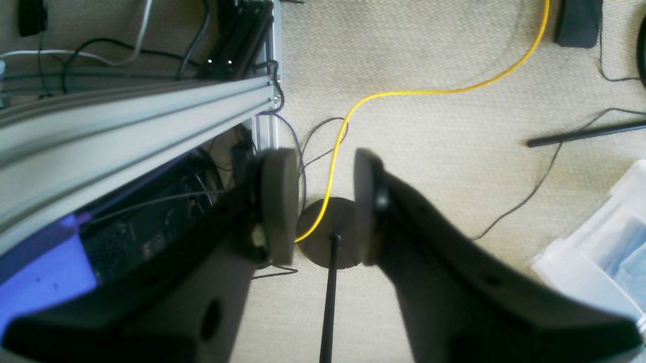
Check whether the distance from the camera to the surface at 488,35 exceeds 0.3 meters. True or false? true
How far is the aluminium frame rail at 126,116 from where the picture was taken? Reply in plain English. I'd say 0.216 meters.
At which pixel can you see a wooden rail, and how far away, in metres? This image doesn't seem to have a wooden rail in it.
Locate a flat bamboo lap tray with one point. No flat bamboo lap tray in view, so I can't say.
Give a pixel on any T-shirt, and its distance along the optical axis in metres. I'd need a view that shows the T-shirt, and this one doesn't.
Order the surface at 608,212 and the surface at 146,116 by distance to the camera: which is closest? Reply in plain English. The nearer one is the surface at 146,116.
